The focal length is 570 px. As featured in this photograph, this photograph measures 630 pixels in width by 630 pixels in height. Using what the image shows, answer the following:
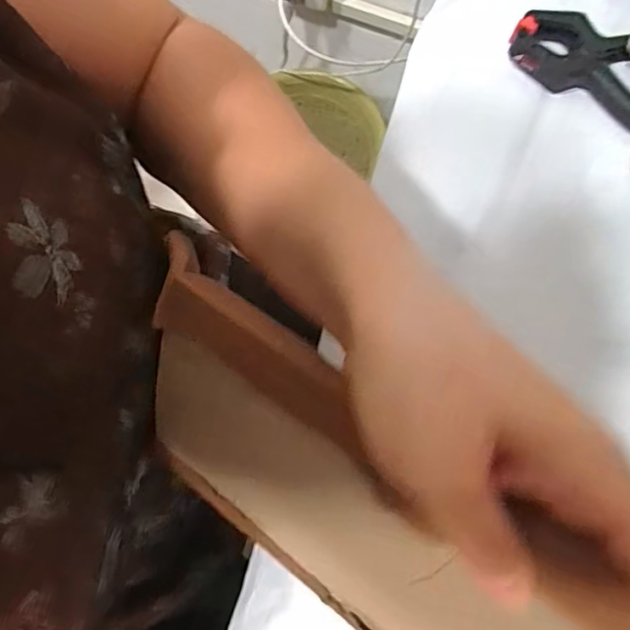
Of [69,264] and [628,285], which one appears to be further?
[628,285]

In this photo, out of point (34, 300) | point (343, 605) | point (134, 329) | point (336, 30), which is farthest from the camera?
point (336, 30)

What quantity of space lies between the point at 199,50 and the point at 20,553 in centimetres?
24.0

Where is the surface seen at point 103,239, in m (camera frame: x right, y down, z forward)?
(-0.085, -0.030, 0.224)

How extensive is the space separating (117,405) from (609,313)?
30.8 cm

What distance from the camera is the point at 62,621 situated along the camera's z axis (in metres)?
0.227

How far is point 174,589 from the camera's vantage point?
16.77 inches

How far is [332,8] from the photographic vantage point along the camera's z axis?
2.682 feet

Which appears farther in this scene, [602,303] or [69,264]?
[602,303]

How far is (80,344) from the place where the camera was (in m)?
0.212

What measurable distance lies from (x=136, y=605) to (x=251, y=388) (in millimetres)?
271

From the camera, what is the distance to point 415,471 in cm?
17.1

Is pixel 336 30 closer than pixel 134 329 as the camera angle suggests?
No

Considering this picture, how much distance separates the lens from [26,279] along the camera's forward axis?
188mm

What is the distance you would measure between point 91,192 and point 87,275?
36 mm

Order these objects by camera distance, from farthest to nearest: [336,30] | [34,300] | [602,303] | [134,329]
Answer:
1. [336,30]
2. [602,303]
3. [134,329]
4. [34,300]

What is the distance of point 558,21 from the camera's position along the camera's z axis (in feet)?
1.328

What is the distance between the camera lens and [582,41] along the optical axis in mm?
402

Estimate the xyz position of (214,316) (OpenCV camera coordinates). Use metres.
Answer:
(-0.040, 0.001, 0.225)

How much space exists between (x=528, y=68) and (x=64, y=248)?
0.347 m

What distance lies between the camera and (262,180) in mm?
233

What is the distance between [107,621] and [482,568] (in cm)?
30.8

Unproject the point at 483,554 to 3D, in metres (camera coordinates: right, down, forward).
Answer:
(0.052, 0.075, 0.179)
